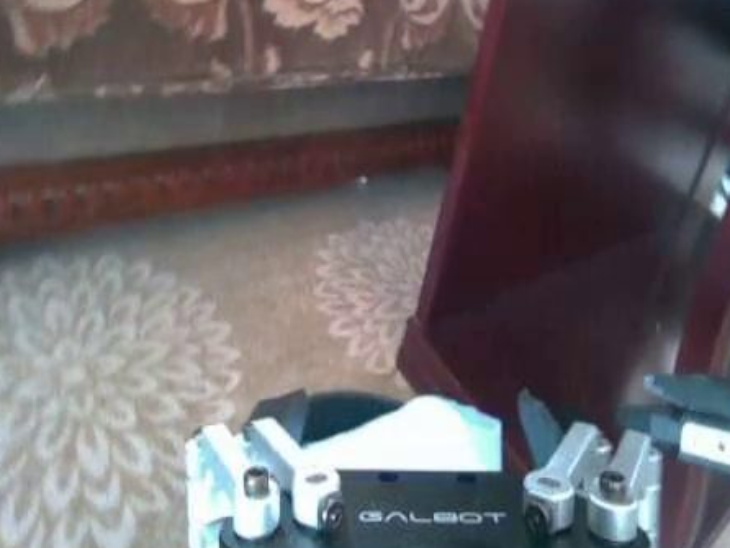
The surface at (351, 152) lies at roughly 1094 millimetres from the camera.
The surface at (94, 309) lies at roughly 840 millimetres from the camera.
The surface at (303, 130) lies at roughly 1018 millimetres from the camera.
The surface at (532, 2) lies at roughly 674 millimetres from the camera.
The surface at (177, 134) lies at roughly 865 millimetres from the camera.
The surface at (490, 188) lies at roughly 793 millimetres from the camera.
